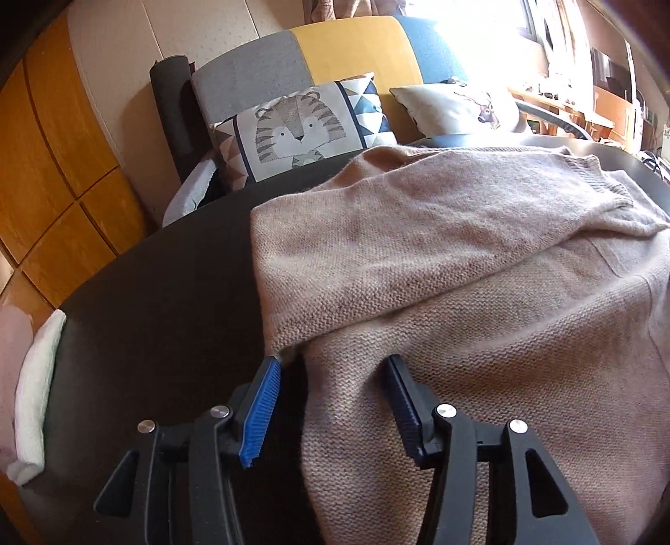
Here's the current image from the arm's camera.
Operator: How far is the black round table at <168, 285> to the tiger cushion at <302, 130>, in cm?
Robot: I get 58.1 centimetres.
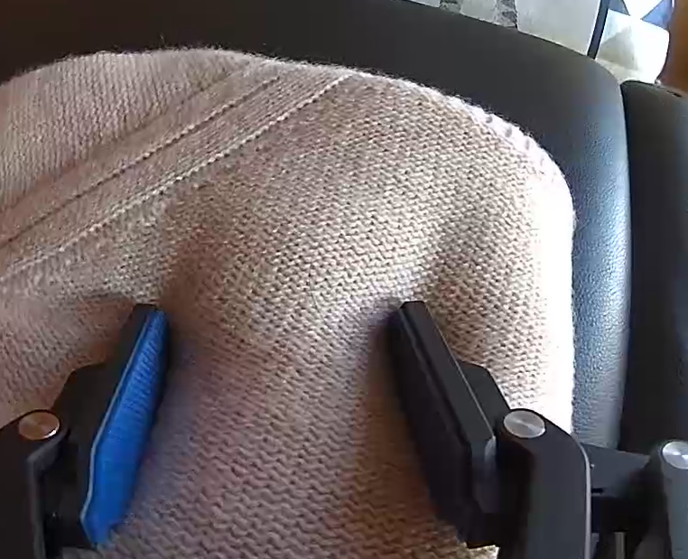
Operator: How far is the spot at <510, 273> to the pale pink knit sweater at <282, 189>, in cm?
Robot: I get 5.7 centimetres.
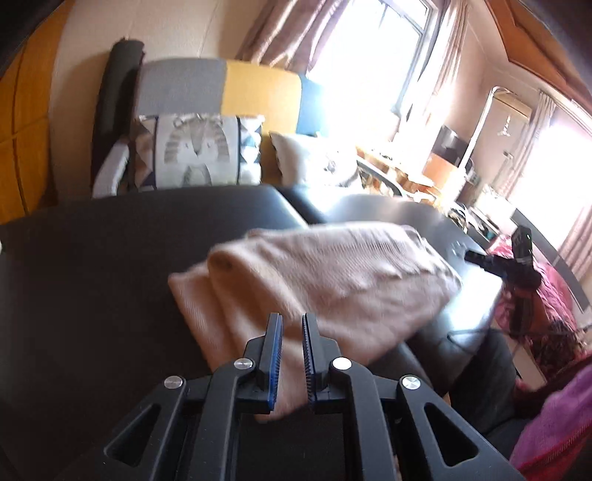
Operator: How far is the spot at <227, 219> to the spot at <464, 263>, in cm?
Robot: I get 62.3 centimetres.
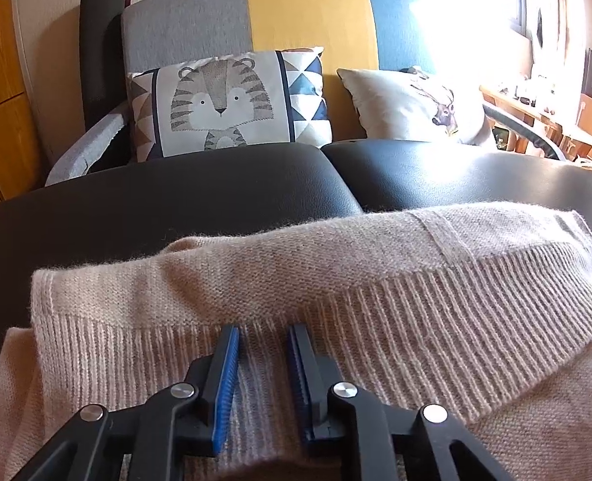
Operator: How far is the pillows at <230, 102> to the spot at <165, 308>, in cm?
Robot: I get 65.3 centimetres.
